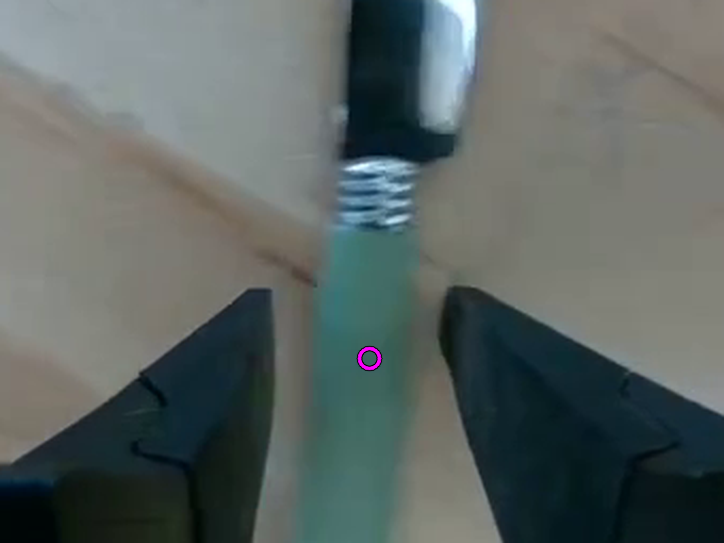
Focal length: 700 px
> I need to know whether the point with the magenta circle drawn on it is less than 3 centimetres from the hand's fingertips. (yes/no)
yes
